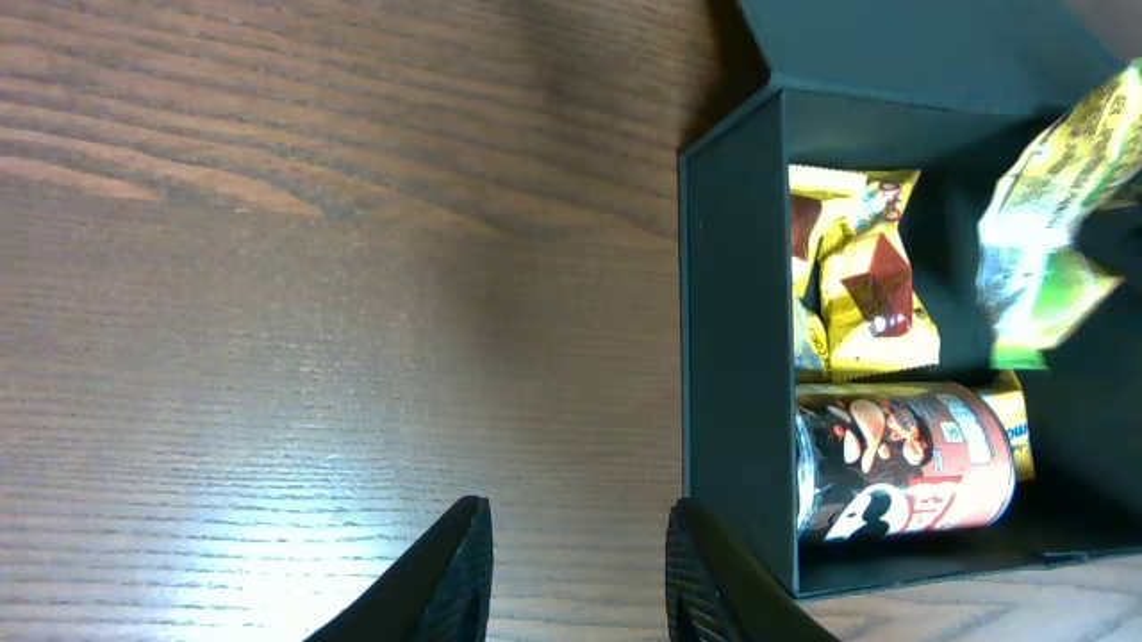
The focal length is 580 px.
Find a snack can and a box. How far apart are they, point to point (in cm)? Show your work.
Snack can: at (905, 462), depth ≈ 21.9 cm
Box: at (921, 86), depth ≈ 22.3 cm
Difference across the image ≈ 14.5 cm
Depth difference = 22.3 - 21.9 = 0.4 cm
Distance = √(difference across the image² + depth difference²) = √(14.5² + 0.4²) = 14.5 cm
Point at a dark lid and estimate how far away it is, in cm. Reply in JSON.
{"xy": [996, 56], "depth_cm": 25.0}
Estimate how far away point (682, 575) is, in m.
0.080
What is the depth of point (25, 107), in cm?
21.6
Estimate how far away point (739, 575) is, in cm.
6.7
